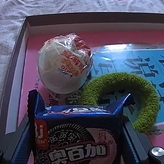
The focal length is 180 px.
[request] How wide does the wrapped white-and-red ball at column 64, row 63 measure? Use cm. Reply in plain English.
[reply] The wrapped white-and-red ball at column 64, row 63: about 5.3 centimeters.
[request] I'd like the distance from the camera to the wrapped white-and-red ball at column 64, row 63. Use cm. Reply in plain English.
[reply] The depth is 15.4 centimeters.
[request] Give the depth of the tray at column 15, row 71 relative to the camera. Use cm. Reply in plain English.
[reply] Maybe 18.1 centimeters.
